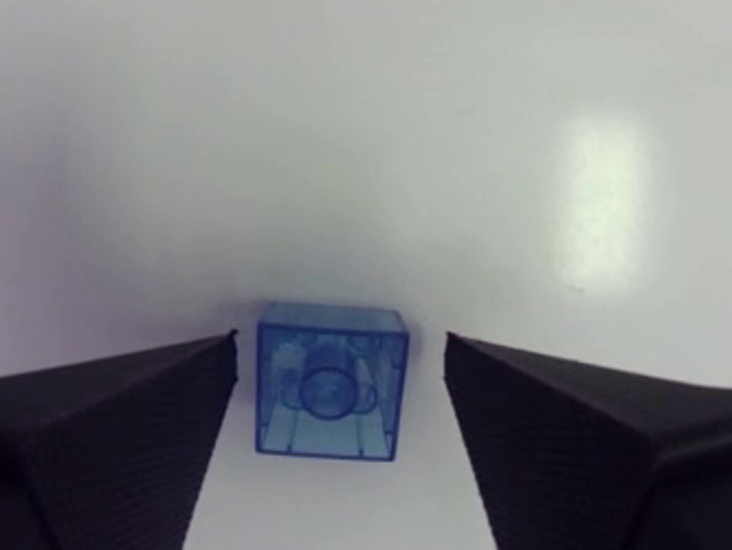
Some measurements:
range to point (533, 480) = 0.077 m
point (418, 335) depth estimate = 0.127 m
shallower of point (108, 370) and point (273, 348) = point (108, 370)
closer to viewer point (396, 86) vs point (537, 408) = point (537, 408)
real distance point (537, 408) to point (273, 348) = 0.056 m
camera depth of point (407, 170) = 0.119 m
